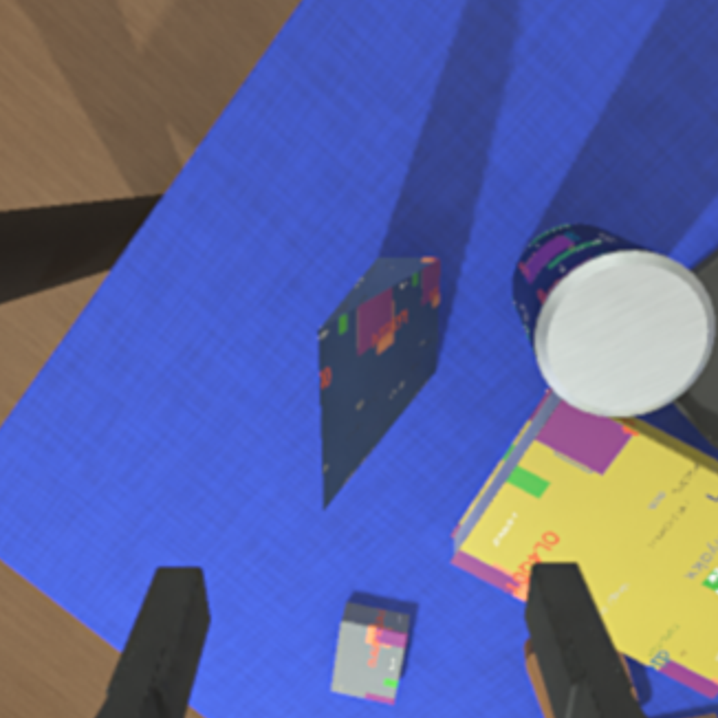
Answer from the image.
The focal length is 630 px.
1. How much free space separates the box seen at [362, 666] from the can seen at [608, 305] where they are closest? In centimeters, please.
21.7
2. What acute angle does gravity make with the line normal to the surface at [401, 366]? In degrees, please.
78
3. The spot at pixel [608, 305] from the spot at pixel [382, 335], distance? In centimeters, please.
9.2
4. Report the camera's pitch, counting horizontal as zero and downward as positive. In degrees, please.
71
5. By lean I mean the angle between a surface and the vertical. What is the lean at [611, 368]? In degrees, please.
90
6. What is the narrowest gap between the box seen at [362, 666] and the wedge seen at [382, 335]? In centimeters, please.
17.5
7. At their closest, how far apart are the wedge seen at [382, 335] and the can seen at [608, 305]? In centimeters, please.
4.0
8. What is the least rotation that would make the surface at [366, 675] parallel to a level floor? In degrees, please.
0
